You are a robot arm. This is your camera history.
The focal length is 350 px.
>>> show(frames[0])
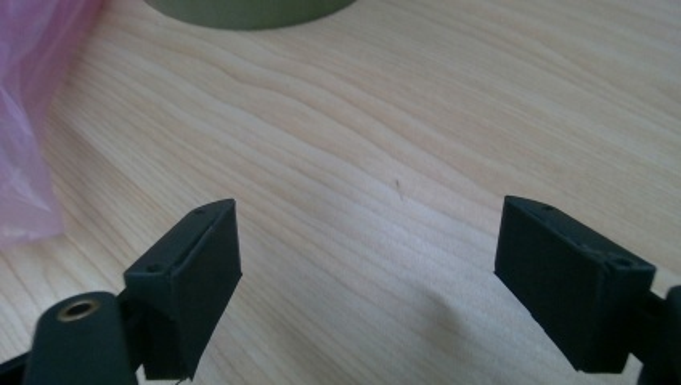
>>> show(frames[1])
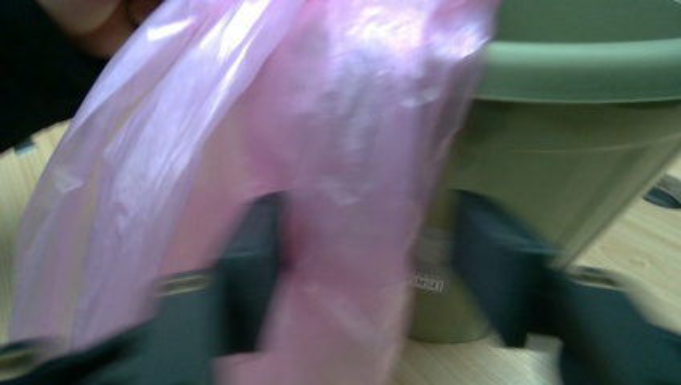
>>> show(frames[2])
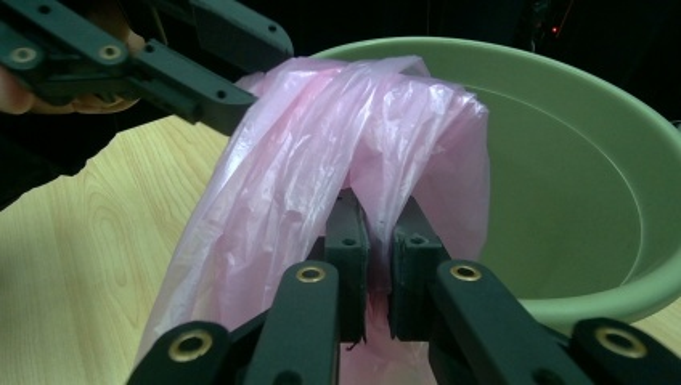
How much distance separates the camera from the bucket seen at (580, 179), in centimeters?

The bucket seen at (580, 179) sits about 21.9 cm away.

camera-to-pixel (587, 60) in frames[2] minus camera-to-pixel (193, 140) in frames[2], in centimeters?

105.5 cm more distance.

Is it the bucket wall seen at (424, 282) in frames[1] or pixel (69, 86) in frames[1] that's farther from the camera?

Farther: pixel (69, 86) in frames[1]

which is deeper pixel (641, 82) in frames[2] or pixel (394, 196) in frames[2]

pixel (641, 82) in frames[2]

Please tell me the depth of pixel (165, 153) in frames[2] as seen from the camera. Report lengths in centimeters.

It's 47.1 cm away.

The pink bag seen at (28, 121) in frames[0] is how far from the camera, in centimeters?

15.8 cm, roughly.

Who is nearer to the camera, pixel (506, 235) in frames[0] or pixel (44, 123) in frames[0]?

The nearer one is pixel (506, 235) in frames[0].

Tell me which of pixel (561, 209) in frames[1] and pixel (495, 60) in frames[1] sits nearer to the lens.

Pixel (495, 60) in frames[1], by the look of it.

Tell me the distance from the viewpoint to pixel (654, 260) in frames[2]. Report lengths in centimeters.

Approximately 13.5 cm.

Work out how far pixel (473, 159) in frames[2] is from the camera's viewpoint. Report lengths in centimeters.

Around 11.5 cm.

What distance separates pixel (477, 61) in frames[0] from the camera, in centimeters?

The camera is 18.9 cm from pixel (477, 61) in frames[0].

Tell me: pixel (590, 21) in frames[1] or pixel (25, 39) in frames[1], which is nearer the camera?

pixel (25, 39) in frames[1]

